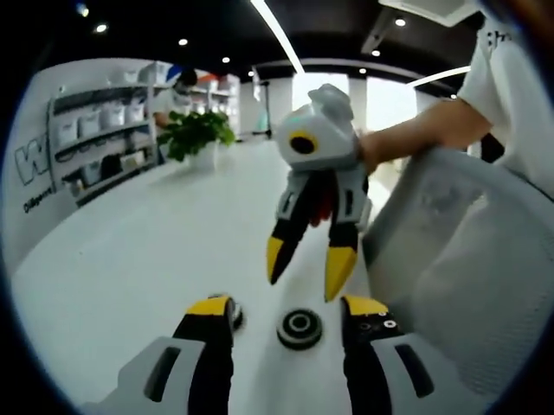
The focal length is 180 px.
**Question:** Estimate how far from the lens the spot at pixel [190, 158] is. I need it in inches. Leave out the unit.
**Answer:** 29.3

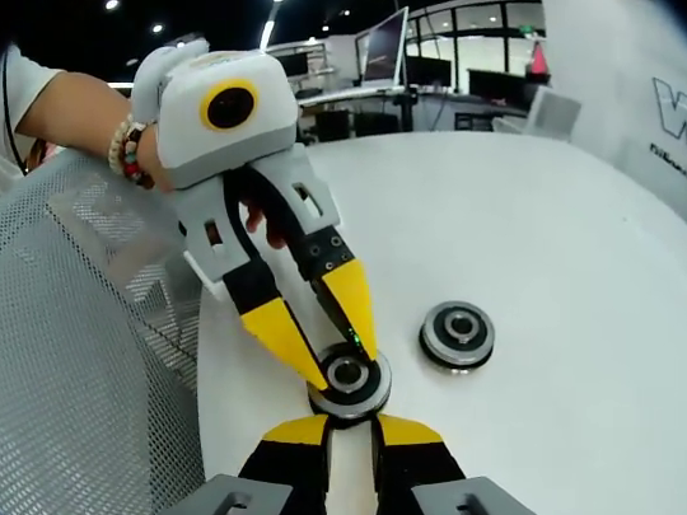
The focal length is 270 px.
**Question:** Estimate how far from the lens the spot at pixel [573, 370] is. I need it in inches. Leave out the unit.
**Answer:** 4.5

